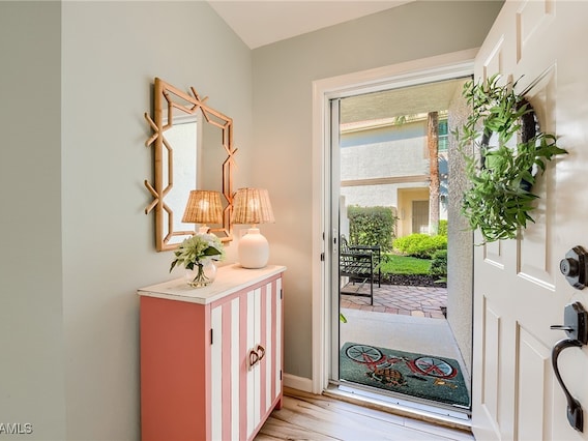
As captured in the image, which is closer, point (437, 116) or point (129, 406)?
point (129, 406)

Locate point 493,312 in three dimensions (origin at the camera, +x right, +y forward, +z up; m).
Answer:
(0.93, 1.24, -0.43)

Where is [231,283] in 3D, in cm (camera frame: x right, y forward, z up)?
(-31, 128, -31)

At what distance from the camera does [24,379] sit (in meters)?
1.02

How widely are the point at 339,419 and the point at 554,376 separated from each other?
1199mm

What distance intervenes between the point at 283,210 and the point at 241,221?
1.44 feet

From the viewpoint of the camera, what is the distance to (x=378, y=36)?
169cm

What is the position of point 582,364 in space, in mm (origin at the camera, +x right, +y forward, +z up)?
(705, 649, -353)

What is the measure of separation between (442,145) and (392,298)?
136cm

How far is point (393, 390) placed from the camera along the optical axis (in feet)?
5.99

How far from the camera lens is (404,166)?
6.82 ft

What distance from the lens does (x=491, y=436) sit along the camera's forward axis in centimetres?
123

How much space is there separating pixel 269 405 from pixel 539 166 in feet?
5.52

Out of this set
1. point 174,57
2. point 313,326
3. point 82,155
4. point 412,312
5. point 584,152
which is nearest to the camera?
point 584,152

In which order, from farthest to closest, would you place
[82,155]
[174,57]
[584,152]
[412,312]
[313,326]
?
1. [412,312]
2. [313,326]
3. [174,57]
4. [82,155]
5. [584,152]

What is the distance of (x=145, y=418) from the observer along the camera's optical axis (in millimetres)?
1181

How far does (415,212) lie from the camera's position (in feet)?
6.81

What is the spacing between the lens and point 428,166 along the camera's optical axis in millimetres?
2036

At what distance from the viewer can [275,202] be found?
198cm

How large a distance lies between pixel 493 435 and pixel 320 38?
245 cm

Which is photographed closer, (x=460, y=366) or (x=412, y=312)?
(x=460, y=366)

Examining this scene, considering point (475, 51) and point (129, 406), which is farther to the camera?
point (475, 51)

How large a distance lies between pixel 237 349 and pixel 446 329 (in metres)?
2.00
